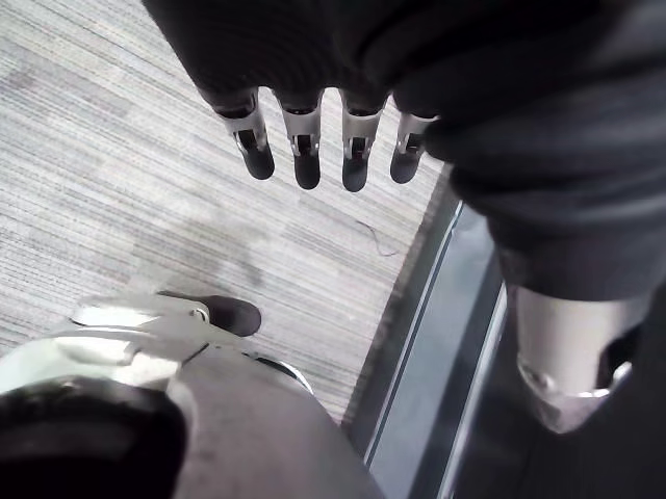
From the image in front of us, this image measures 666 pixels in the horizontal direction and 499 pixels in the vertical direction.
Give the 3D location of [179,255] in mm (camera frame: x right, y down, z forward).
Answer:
(-271, -5, 524)

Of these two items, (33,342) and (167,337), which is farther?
(167,337)

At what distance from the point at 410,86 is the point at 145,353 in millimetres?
154

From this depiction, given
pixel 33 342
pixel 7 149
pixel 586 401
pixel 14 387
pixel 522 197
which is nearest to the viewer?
pixel 522 197

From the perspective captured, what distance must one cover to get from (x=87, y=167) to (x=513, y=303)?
2.019 feet

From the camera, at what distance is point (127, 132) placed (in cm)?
50.6

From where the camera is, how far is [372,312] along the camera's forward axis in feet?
2.02

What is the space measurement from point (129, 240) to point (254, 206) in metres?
0.20

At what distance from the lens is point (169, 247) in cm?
52.0

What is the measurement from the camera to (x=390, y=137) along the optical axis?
0.63 m

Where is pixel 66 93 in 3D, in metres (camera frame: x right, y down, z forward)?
(-0.426, -0.253, 0.484)

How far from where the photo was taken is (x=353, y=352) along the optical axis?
0.60 metres

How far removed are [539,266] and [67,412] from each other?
0.16 m

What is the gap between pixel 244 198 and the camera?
0.55 m

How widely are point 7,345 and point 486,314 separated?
746 mm

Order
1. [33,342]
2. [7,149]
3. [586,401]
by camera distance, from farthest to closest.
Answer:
[7,149] → [33,342] → [586,401]

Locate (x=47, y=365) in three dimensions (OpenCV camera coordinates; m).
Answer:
(-0.129, 0.047, 0.137)

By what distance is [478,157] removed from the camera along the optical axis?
0.200ft

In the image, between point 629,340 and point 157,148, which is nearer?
point 629,340

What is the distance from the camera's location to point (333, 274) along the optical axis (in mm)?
596

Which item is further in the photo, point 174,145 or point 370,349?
point 370,349

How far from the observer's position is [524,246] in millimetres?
69

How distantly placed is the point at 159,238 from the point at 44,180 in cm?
17.6
